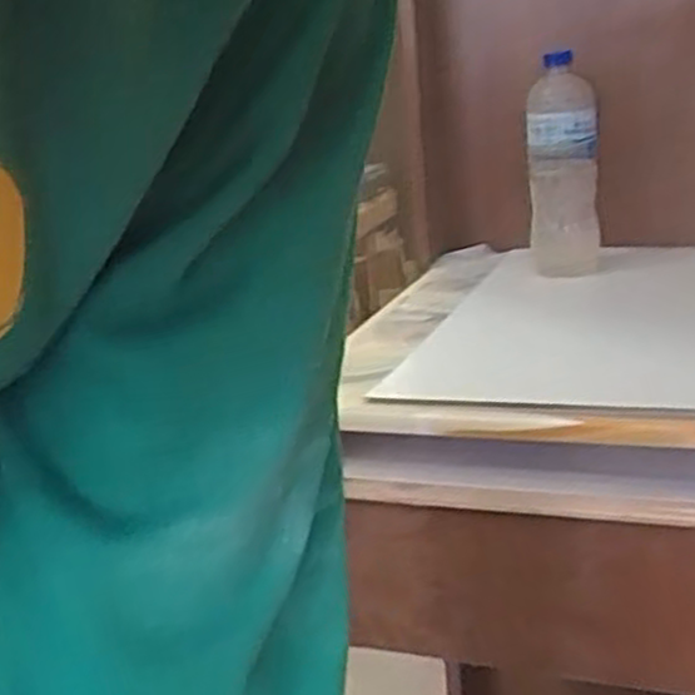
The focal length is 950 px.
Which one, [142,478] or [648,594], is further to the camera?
[648,594]

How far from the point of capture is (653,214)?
1187 millimetres

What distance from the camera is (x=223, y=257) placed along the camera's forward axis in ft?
0.78

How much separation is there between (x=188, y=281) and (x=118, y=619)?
0.10 m

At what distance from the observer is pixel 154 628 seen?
273 millimetres

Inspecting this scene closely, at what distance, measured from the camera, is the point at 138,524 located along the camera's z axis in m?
0.26

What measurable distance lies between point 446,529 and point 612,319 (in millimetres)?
571

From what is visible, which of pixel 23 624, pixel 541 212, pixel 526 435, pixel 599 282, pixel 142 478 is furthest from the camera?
pixel 599 282

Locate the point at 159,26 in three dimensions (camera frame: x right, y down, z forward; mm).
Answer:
(-37, -63, 183)

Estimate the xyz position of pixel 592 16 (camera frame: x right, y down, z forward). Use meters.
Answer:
(0.313, -0.421, 1.210)

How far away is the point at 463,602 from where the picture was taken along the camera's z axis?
78.4 cm

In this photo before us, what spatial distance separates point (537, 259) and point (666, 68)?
0.961 ft

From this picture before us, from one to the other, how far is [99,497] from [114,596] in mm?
31

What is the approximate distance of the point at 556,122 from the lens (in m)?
1.10

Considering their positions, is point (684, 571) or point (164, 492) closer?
point (164, 492)

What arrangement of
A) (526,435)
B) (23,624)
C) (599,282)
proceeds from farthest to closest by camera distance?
(599,282), (526,435), (23,624)

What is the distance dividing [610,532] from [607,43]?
73.4cm

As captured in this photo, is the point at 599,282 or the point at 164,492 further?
the point at 599,282

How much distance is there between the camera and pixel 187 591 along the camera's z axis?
0.891 ft

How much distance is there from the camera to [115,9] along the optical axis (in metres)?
0.17

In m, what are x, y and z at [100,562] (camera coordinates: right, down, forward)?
(-0.069, 0.060, 0.263)

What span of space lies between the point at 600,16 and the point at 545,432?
69.8cm

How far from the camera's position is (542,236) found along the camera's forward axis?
1151 millimetres
